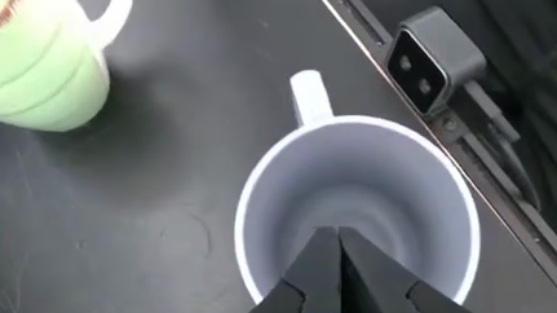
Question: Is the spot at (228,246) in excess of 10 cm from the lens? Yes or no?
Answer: yes

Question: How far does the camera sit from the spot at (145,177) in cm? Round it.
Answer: 26

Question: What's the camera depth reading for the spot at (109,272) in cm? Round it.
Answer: 24

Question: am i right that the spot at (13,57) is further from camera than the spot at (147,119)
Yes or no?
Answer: no

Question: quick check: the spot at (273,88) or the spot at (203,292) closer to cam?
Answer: spot at (203,292)

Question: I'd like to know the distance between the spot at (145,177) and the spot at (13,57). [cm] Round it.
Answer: 10

